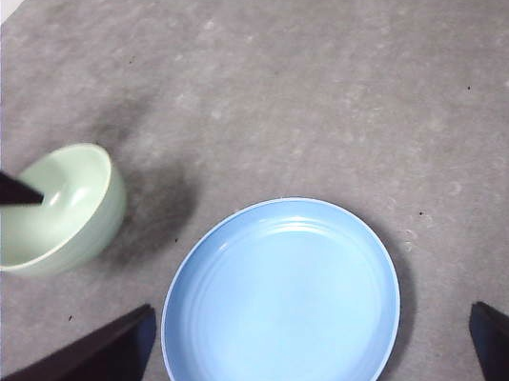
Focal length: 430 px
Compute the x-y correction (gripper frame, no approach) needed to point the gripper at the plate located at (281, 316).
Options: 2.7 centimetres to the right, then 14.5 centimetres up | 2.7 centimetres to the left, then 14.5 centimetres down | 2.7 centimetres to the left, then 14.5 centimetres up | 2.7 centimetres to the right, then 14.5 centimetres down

2.7 centimetres to the left, then 14.5 centimetres down

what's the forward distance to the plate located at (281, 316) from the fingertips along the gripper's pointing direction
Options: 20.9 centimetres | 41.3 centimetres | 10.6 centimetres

20.9 centimetres

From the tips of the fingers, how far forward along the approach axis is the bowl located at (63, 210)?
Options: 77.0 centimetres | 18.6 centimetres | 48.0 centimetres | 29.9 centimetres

29.9 centimetres

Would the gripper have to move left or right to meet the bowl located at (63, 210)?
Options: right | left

left

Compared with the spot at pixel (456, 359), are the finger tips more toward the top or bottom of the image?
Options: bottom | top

top

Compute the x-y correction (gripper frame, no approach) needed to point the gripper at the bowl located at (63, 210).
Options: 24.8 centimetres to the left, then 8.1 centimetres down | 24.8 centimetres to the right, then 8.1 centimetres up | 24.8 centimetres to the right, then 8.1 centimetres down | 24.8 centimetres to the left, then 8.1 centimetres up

24.8 centimetres to the left, then 8.1 centimetres down

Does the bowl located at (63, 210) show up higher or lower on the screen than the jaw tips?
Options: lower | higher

higher

